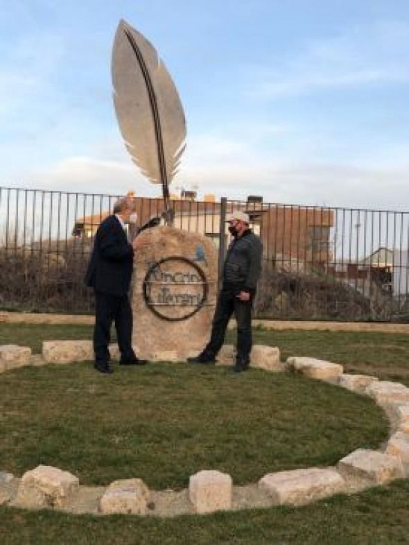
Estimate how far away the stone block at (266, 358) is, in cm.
758.6
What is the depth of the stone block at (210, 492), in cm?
367.2
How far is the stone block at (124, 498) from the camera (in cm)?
355.1
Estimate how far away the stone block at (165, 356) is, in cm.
776.2
